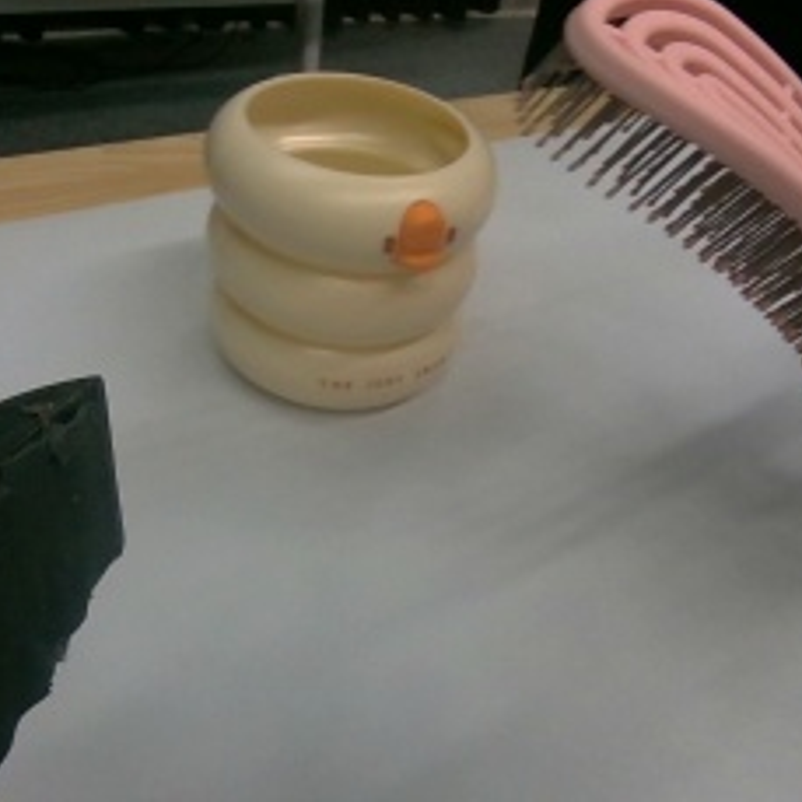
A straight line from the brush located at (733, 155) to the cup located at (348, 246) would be 4.7 inches long.
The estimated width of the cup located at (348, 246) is 3.7 inches.
